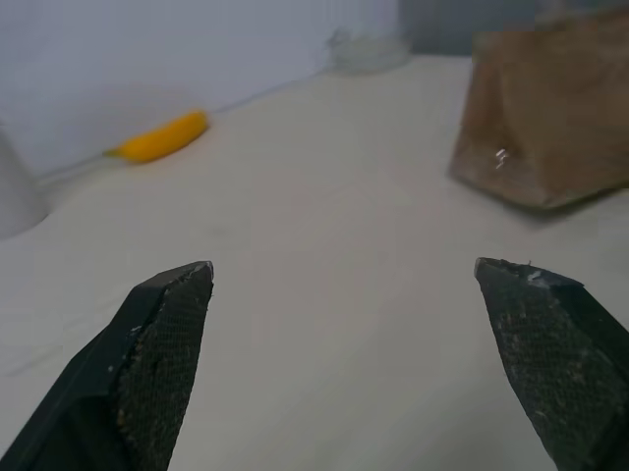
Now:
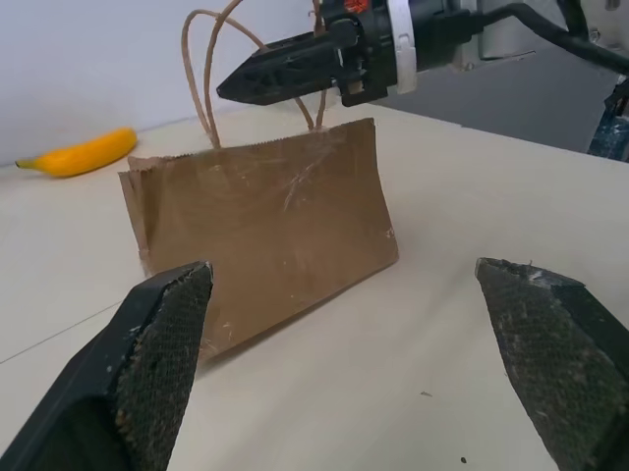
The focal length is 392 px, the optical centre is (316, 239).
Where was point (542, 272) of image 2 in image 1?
on the gripper
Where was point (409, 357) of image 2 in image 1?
hidden
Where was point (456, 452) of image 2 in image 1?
hidden
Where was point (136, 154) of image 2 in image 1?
[207, 136]
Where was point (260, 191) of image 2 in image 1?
moved
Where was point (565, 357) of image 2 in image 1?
on the gripper
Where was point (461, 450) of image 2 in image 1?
hidden
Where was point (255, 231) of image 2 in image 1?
moved
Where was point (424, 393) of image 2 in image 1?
hidden
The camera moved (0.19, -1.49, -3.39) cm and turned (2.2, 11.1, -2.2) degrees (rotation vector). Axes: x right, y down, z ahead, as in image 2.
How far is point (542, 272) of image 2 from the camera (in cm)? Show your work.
Match in image 1: it moves with the camera, so can't triangulate
Depth ≈ 7.9 cm
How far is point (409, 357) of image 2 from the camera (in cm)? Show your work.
Match in image 1: hidden, so can't triangulate
Depth ≈ 26.3 cm
